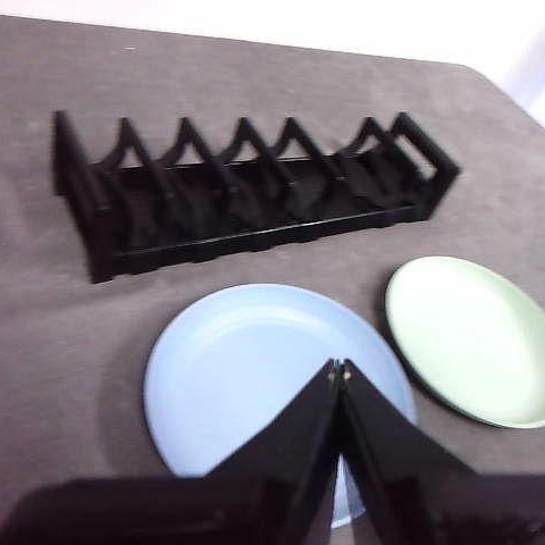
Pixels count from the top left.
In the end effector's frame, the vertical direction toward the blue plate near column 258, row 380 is down.
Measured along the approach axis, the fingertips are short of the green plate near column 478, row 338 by 35.3 cm.
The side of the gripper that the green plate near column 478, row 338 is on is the right.
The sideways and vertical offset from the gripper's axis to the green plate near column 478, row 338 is 14.2 cm right and 17.5 cm down.
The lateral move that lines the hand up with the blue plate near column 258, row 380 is 6.2 cm left.
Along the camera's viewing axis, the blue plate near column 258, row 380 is 39.8 cm out.
